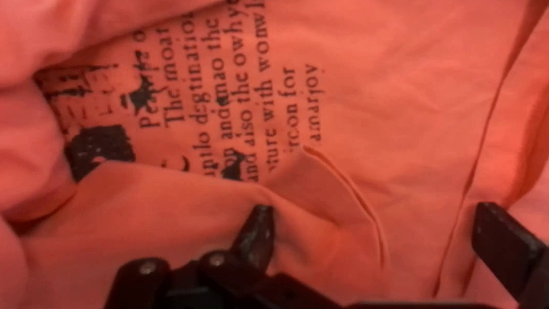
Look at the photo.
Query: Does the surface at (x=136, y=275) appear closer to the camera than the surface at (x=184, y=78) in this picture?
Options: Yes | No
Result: Yes
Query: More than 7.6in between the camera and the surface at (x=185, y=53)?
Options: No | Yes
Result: No
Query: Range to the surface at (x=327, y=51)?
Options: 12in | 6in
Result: 6in
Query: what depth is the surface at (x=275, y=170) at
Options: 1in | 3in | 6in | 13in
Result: 6in
